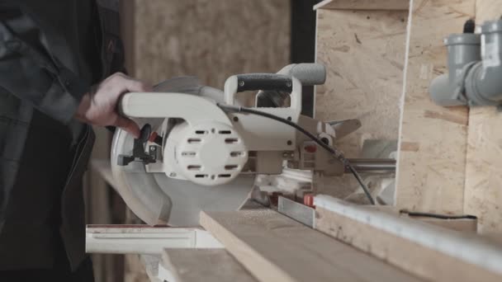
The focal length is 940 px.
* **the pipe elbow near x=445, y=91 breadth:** 5 cm
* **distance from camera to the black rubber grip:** 196 cm
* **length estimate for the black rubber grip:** 12 cm
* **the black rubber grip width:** 3 cm
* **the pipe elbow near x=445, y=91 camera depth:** 190 cm
